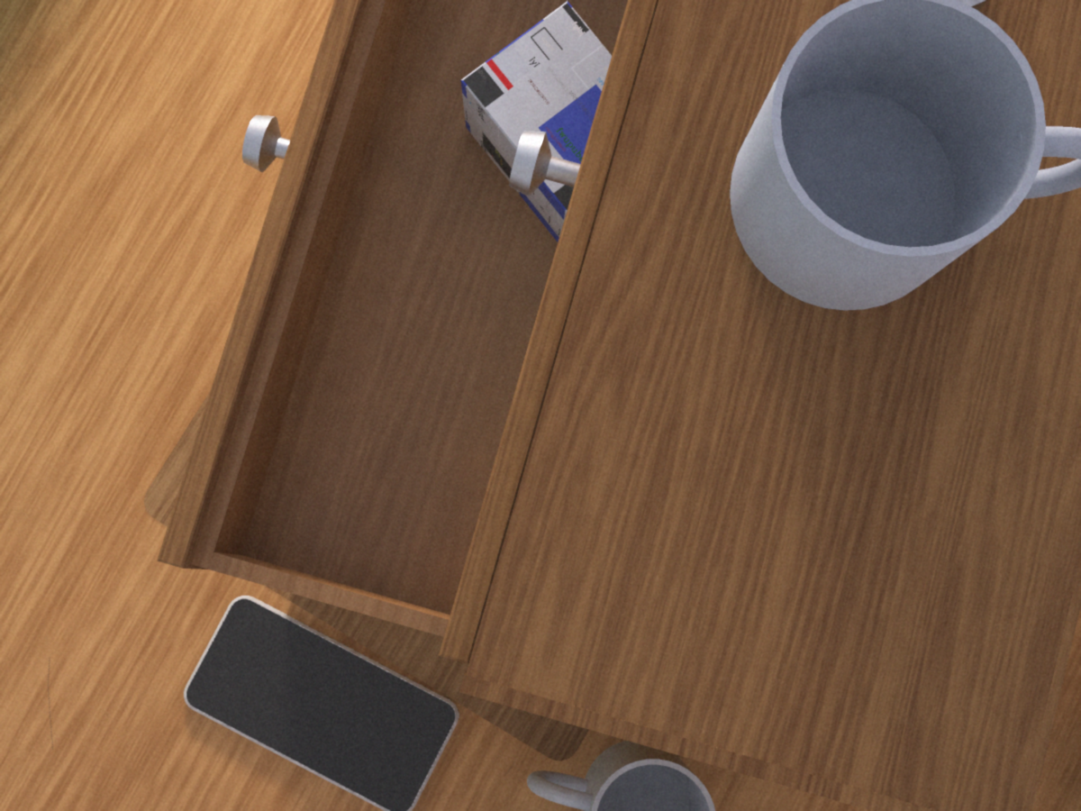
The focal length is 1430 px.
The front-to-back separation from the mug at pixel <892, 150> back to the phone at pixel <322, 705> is 334 millimeters.
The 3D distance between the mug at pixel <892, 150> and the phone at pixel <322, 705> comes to 515 millimeters.
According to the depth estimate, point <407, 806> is 879 millimeters from the camera.
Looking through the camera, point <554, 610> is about 532 millimeters away.
